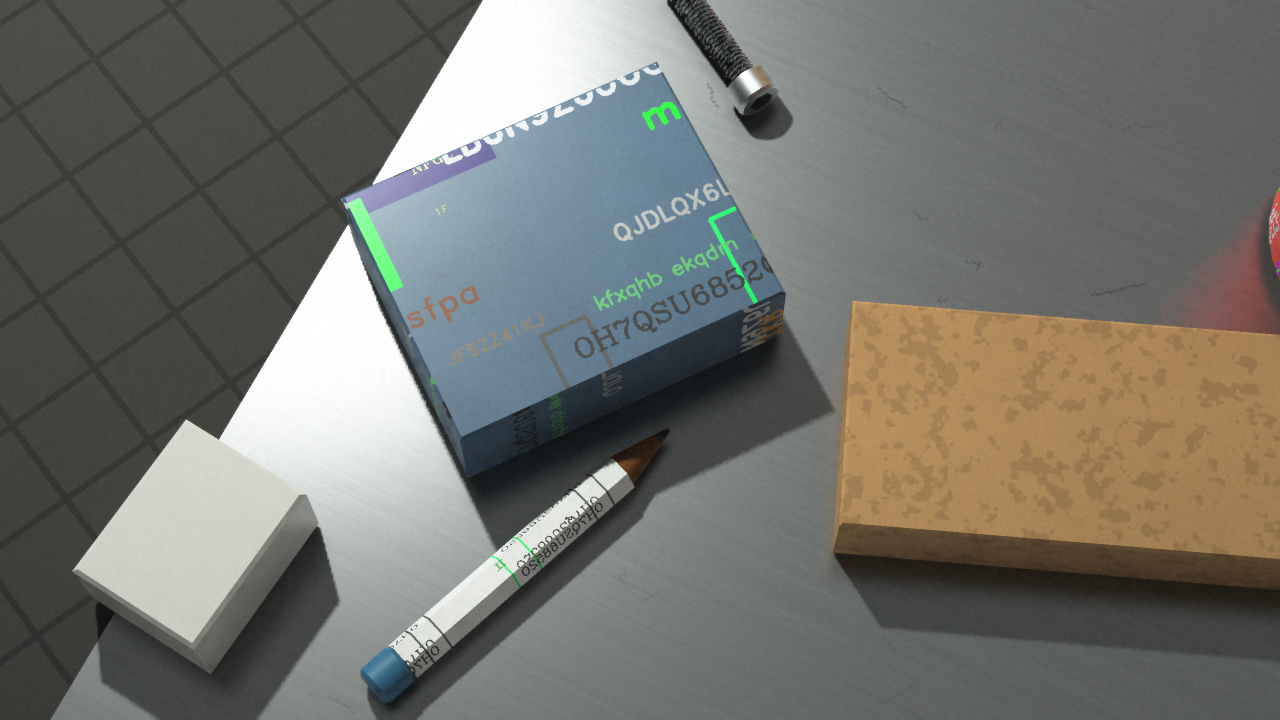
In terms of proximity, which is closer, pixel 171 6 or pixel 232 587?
pixel 232 587

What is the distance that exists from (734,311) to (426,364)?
7.5 cm

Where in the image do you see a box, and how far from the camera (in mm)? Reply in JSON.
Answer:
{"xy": [564, 267], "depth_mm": 574}

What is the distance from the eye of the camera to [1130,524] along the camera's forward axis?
0.555 m

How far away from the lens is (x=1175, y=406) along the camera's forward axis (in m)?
0.566

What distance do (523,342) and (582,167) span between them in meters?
0.049

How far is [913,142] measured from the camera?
0.617m

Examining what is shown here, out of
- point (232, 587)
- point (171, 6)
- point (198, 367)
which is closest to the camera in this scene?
point (232, 587)

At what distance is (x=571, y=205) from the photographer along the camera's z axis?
58.0cm

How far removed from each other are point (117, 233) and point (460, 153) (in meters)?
0.095

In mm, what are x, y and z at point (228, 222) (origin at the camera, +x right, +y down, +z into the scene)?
(-106, -36, 611)

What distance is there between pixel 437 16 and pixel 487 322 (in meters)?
0.106

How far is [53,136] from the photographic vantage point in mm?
620

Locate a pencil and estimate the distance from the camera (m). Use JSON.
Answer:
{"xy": [507, 570], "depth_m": 0.565}

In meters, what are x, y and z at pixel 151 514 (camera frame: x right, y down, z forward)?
(-0.115, 0.036, 0.555)

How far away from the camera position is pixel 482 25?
2.070 feet

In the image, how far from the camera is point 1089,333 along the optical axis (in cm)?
57.3

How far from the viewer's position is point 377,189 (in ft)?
1.910
